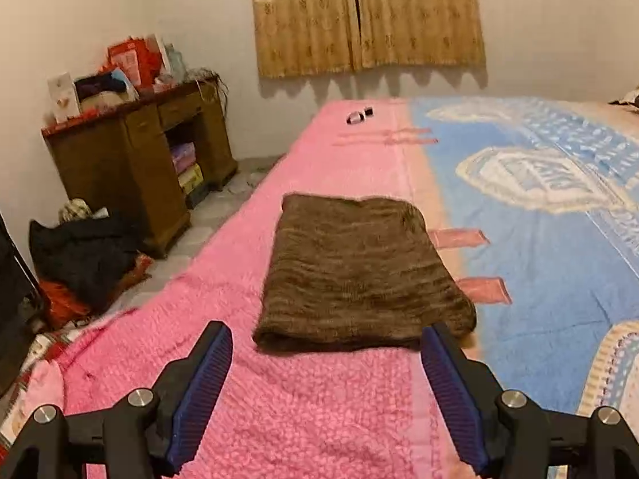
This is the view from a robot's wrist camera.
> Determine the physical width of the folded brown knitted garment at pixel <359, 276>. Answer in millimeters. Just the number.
184
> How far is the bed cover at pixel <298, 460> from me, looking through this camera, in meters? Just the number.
0.219
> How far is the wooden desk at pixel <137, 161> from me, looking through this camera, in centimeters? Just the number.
145.5
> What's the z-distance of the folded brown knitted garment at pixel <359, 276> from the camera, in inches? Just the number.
14.2
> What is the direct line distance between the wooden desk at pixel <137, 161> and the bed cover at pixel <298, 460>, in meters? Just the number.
1.583
